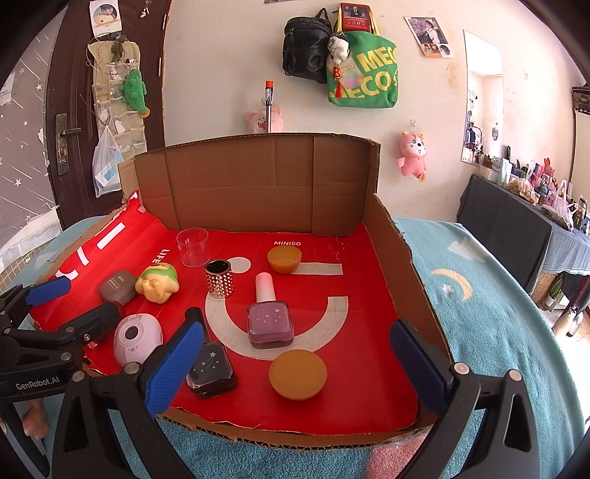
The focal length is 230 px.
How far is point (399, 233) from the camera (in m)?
0.160
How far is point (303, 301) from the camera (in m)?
0.210
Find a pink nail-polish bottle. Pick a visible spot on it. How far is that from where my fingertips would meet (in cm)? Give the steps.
Where the fingertips would meet: at (297, 318), depth ≈ 12.9 cm
Pink nail-polish bottle: at (269, 318), depth ≈ 16.5 cm
Ahead = object depth - fingertip depth = 16.5 - 12.9 = 3.6 cm
Right of the fingertips ≈ -2.1 cm
Down from the fingertips ≈ 1.1 cm
Total distance = sqrt(ahead^2 + right^2 + down^2) = sqrt(3.6^2 + (-2.1)^2 + 1.1^2) = 4.3 cm
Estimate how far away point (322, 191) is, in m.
0.274
